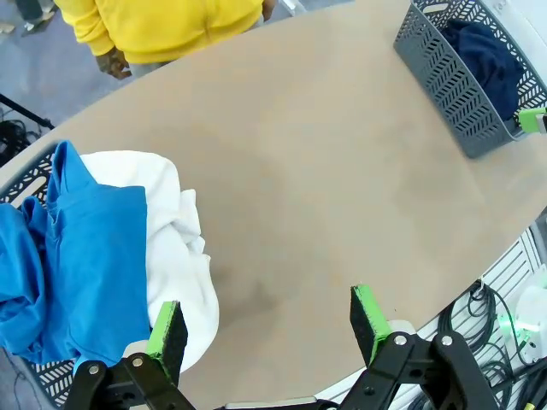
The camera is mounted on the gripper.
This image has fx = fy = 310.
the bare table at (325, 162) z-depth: 472 mm
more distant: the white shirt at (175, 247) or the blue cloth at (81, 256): the white shirt
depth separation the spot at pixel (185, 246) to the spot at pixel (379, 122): 122 mm
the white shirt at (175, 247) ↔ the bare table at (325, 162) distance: 258 mm
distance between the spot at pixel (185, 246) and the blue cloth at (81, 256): 141 mm
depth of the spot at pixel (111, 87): 1434 mm
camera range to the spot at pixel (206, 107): 479 mm
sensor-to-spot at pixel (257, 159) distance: 467 mm
